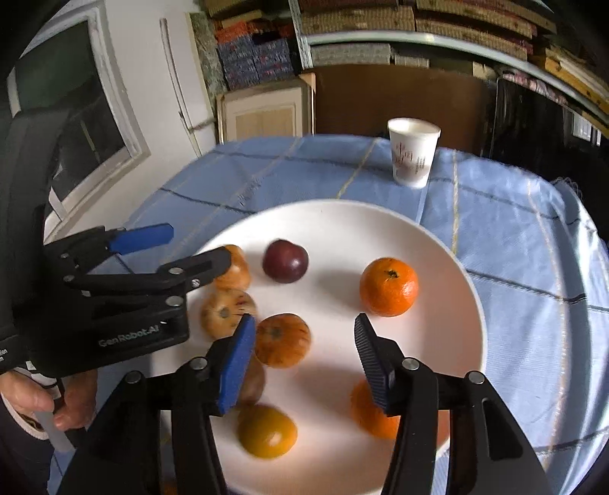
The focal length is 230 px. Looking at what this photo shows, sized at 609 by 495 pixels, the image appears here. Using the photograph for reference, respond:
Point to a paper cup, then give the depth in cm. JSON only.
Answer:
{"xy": [413, 155], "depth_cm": 25.8}

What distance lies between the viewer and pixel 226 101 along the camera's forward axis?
3.716 ft

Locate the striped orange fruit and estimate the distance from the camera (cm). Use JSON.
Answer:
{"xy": [282, 340], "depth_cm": 13.5}

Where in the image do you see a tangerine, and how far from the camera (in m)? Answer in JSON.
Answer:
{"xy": [388, 286], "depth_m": 0.153}

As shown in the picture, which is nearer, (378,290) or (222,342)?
(222,342)

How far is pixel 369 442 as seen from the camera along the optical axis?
0.11m

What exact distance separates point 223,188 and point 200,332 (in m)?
0.27

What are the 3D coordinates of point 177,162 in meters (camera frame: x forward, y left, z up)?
(1.166, 0.772, 0.585)

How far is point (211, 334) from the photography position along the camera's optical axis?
15.9 centimetres

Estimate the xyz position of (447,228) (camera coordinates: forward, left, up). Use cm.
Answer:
(23.5, -16.4, 3.7)

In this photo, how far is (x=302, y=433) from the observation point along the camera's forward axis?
0.12 meters

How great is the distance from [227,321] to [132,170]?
1278 mm

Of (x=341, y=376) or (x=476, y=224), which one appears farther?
(x=476, y=224)

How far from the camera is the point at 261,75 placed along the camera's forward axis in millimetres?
1062

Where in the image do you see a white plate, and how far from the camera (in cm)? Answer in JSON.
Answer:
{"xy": [438, 243], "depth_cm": 17.8}

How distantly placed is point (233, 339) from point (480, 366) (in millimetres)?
146

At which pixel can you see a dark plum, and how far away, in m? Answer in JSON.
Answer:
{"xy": [286, 261], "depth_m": 0.189}

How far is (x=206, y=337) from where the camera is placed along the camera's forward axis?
182 millimetres

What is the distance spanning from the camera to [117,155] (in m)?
0.88

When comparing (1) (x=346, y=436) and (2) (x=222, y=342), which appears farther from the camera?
(1) (x=346, y=436)

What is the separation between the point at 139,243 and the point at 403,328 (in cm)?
22.1

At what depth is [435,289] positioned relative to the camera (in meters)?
0.17
